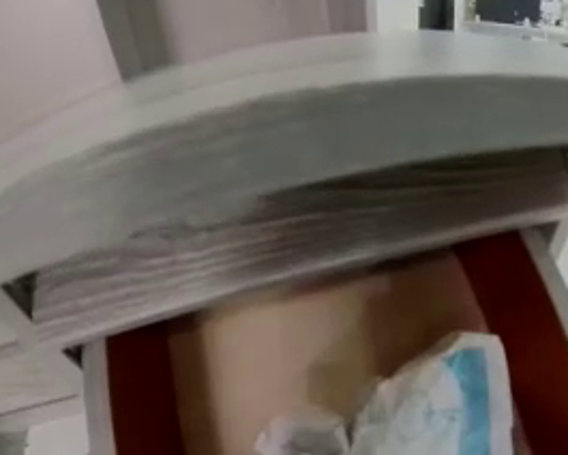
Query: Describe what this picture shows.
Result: A blurry close view looks down at a piece of grey furniture with a curved top and an open drawer that has reddish-brown sides and a white and blue package inside.
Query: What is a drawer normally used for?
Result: Storing things.
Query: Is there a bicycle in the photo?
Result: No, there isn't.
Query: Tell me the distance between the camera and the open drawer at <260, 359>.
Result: 6.0 inches
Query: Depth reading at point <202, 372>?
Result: 6.0 inches
